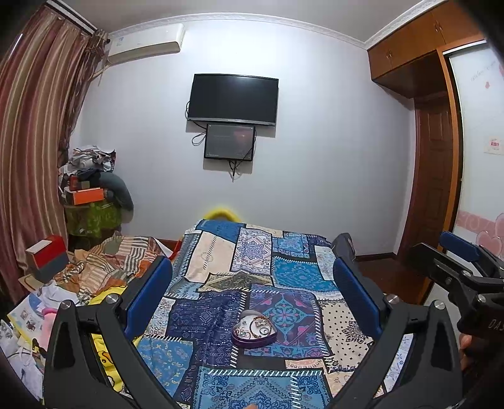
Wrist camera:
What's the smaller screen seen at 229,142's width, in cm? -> 38cm
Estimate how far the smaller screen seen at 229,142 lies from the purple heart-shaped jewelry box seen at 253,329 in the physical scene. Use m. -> 1.36m
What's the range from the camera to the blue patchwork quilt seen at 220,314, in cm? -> 41cm
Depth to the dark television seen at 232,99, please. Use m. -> 1.41m
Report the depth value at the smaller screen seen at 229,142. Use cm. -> 147cm
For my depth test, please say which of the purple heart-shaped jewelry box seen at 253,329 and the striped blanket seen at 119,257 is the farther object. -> the striped blanket
